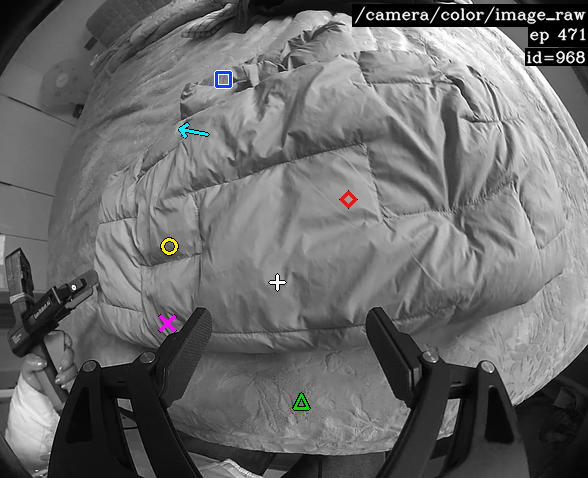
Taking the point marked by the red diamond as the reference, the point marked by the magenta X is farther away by 7 centimeters.
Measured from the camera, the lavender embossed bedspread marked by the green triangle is 19 centimeters away.
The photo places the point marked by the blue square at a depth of 23 centimeters.
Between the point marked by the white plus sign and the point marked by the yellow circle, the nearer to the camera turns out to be the point marked by the white plus sign.
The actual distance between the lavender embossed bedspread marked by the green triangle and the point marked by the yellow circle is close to 20 centimeters.
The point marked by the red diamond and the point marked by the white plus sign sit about 8 centimeters from each other.
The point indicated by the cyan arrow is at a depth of 21 centimeters.
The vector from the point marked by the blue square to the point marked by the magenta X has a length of 31 centimeters.
